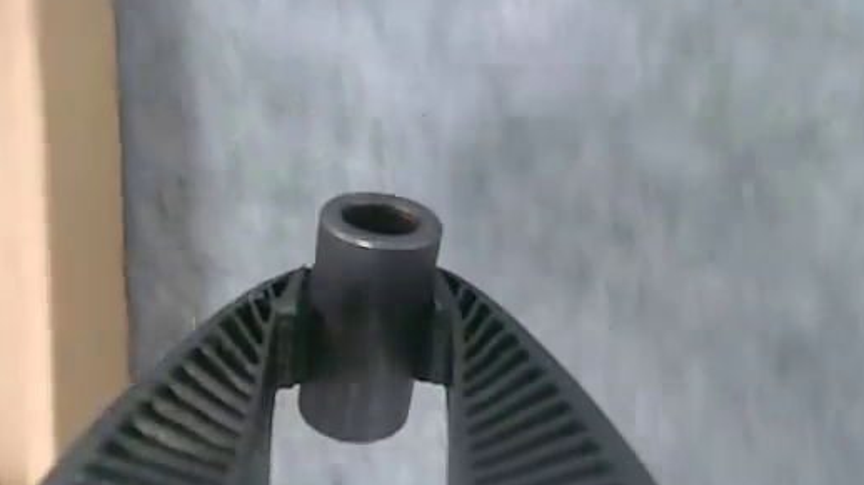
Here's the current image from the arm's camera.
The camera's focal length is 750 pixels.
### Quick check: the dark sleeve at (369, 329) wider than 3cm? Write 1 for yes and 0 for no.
0

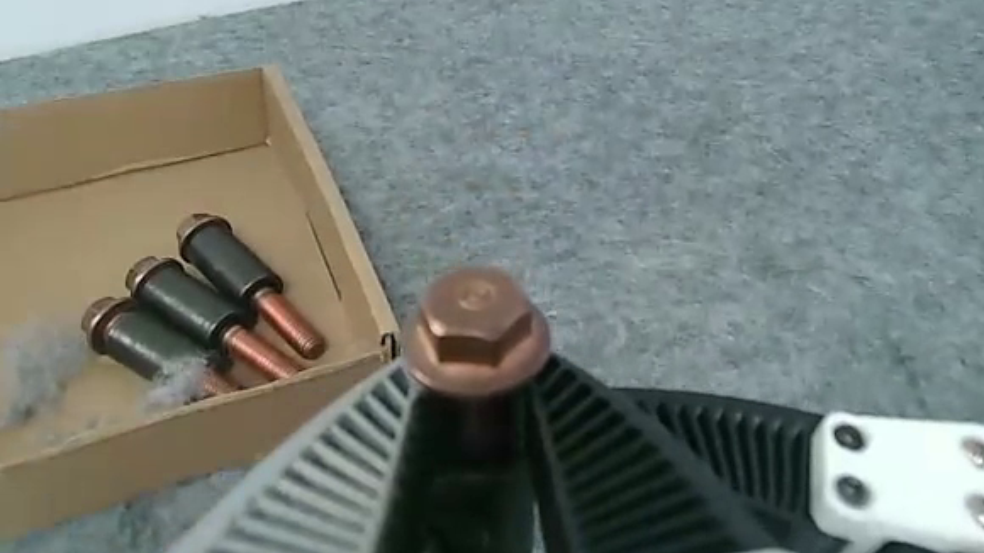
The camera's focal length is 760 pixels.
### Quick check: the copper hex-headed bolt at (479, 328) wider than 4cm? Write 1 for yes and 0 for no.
0

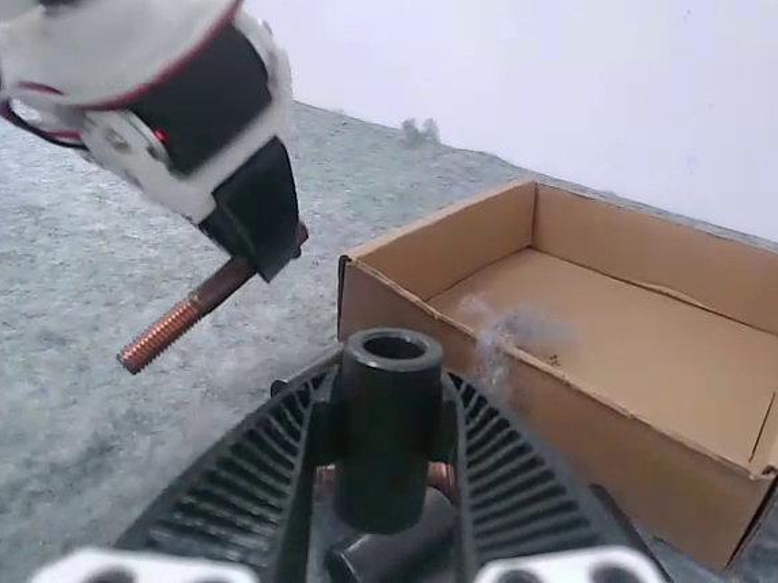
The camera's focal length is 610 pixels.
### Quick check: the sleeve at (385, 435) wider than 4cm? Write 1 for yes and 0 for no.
0

